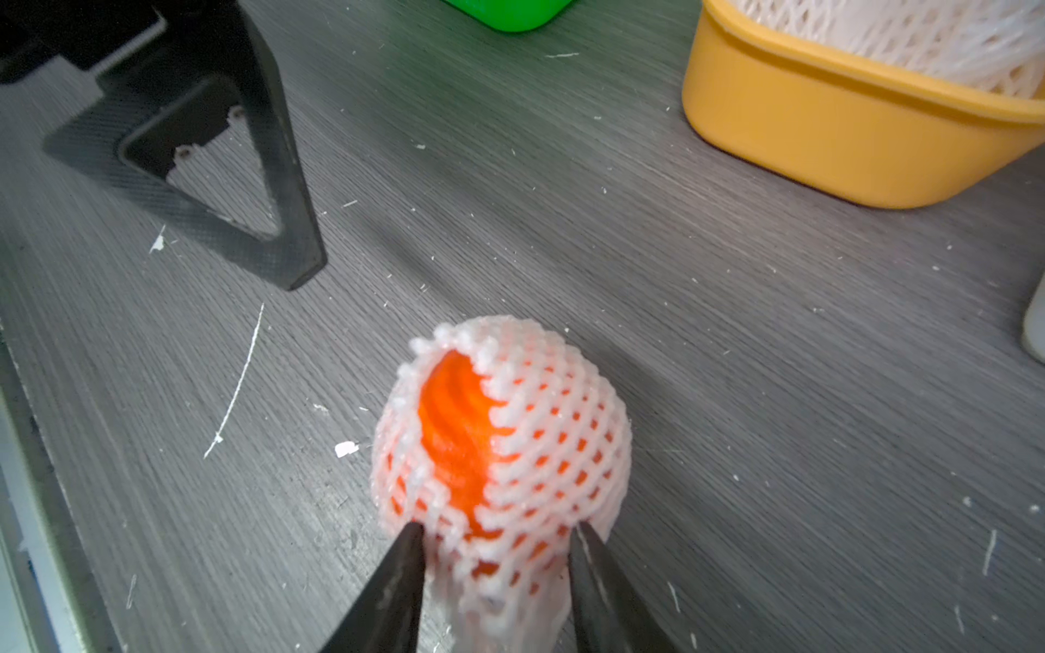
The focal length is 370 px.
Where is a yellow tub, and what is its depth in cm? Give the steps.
Position in the image: (887, 137)
Edge pixels: (840, 196), (876, 62)
Size in pixels = √((876 − 840)² + (196 − 62)²) = 139 px
Real size ≈ 6.2 cm
Depth = focal length × real size / size in pixels = 370 × 6.2 / 139 = 16.5 cm
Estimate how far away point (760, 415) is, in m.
0.16
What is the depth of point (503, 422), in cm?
8.6
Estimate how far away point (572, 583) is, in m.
0.09
